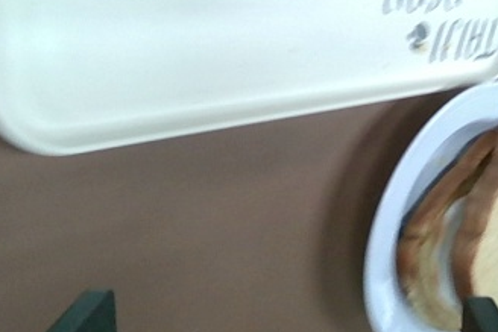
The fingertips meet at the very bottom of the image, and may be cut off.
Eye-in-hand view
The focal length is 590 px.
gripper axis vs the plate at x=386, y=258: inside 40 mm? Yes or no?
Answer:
no
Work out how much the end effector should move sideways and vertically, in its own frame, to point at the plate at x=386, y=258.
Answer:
50 mm right / 60 mm down
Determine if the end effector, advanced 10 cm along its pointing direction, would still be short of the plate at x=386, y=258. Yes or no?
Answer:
yes
